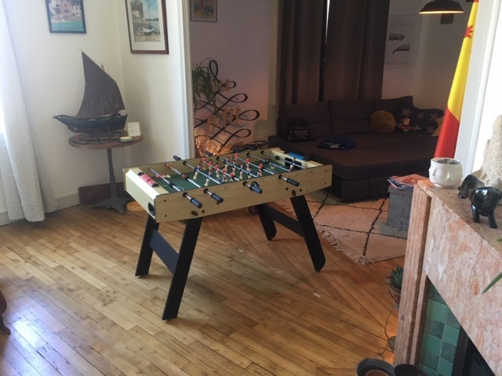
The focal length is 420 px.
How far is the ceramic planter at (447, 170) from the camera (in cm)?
145.7
